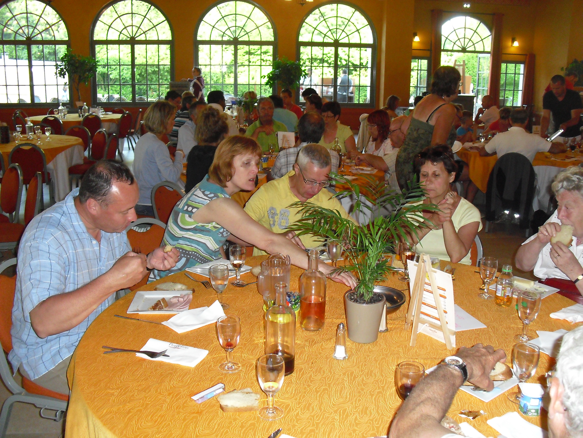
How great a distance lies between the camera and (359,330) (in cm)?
168

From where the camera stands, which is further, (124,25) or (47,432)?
(124,25)

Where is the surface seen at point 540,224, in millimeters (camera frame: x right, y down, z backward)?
(2815, 62, -5449)

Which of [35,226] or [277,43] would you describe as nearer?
[35,226]

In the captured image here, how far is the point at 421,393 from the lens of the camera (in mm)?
1144

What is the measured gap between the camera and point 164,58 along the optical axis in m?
14.7

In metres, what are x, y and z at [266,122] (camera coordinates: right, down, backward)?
(-0.34, -1.31, -6.53)

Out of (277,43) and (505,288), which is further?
(277,43)

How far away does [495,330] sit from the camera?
178cm

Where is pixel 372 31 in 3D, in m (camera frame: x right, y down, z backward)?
(2.56, -5.92, -15.26)

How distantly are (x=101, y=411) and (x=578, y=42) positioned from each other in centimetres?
1658

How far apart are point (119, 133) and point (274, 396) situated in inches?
412

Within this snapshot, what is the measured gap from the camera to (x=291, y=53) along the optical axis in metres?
15.0

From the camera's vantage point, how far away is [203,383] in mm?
1413

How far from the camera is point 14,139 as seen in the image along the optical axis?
6.90 meters

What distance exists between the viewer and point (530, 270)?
2922mm

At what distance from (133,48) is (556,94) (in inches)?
461

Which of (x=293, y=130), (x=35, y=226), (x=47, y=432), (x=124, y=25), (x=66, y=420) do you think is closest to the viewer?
(x=66, y=420)

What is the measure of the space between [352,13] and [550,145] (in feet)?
34.4

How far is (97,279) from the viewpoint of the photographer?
176 centimetres

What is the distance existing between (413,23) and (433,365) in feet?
49.7

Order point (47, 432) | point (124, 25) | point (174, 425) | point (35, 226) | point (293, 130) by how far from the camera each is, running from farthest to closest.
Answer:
1. point (124, 25)
2. point (293, 130)
3. point (47, 432)
4. point (35, 226)
5. point (174, 425)

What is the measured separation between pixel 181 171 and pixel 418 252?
298 cm
